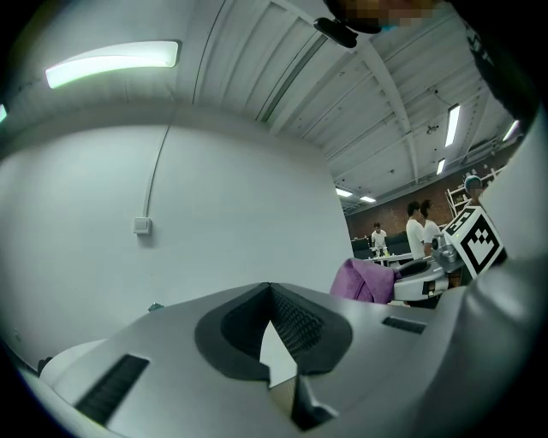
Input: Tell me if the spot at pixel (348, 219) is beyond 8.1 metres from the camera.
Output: no
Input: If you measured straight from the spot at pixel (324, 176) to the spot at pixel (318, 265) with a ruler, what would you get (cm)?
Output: ~111.6 centimetres
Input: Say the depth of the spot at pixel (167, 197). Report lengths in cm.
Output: ~63.7 centimetres
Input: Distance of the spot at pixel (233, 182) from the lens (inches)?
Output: ~34.8 inches
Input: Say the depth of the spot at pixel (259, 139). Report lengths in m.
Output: ~1.159 metres
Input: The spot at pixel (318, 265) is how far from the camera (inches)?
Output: ~41.8 inches
